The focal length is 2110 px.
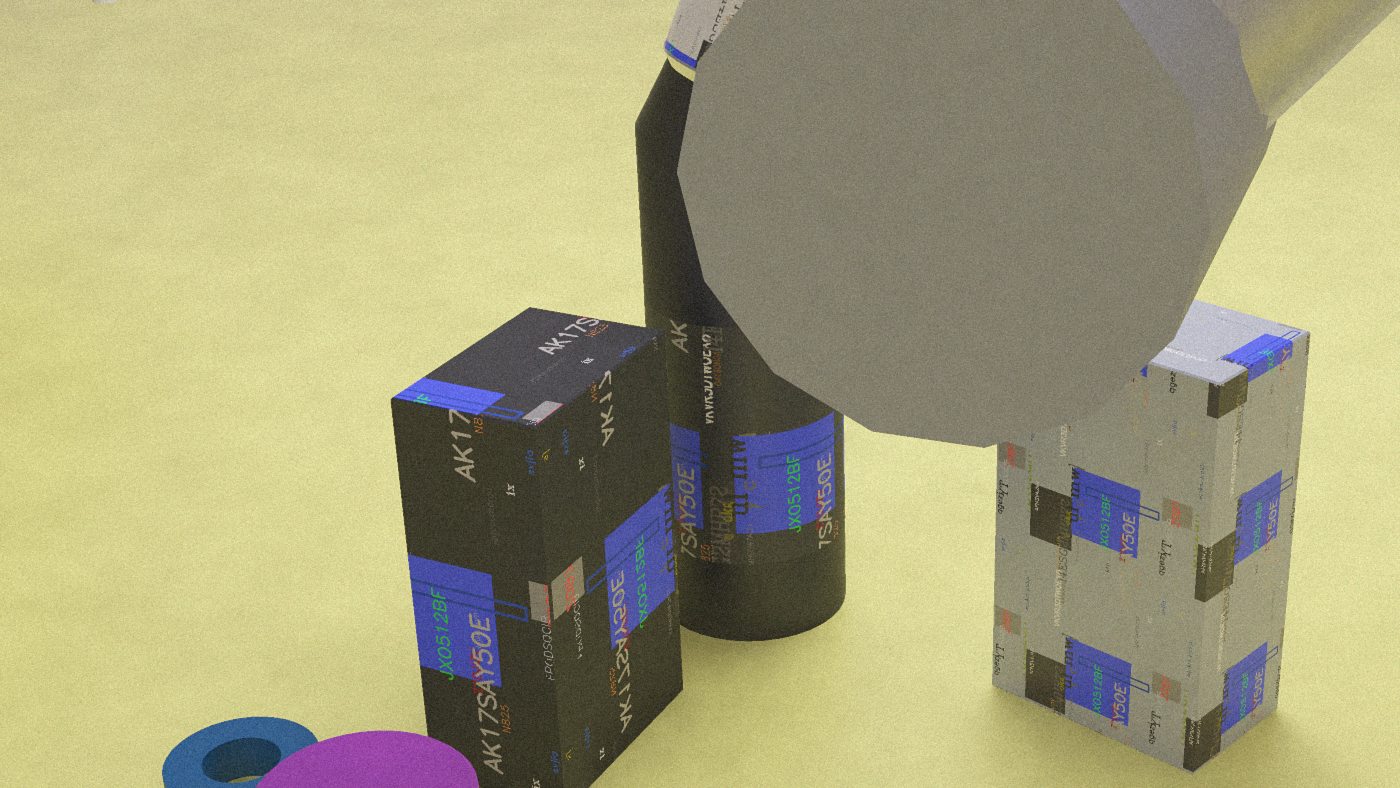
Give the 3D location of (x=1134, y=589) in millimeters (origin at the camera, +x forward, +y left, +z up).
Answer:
(845, -174, -78)

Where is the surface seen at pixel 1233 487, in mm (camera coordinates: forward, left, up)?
(812, -205, -36)

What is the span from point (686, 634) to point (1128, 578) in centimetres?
22.0

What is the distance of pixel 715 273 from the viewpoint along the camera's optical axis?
42.8 centimetres

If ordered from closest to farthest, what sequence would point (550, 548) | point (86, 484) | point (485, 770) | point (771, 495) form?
point (550, 548)
point (485, 770)
point (771, 495)
point (86, 484)

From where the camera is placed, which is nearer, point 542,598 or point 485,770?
point 542,598

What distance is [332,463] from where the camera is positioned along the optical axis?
114.6 centimetres

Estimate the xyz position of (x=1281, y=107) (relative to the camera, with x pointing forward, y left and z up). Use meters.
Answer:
(0.446, -0.123, 0.060)

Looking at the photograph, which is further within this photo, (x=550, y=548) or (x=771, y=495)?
(x=771, y=495)

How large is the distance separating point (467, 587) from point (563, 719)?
6.5 cm

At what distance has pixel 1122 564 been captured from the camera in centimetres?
84.5

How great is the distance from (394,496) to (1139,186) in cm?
76.6

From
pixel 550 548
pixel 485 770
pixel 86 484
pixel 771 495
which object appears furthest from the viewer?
pixel 86 484

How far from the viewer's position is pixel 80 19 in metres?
2.052

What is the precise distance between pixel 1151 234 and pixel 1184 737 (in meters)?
0.504

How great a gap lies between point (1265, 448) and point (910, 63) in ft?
1.550

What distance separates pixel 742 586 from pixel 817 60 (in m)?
0.571

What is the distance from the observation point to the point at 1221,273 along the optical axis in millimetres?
1343

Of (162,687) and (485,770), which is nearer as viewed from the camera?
(485,770)

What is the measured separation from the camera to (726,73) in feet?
1.341

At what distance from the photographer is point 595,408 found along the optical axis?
2.674 ft

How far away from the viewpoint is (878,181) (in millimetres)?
406

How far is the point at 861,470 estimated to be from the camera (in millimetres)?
1114
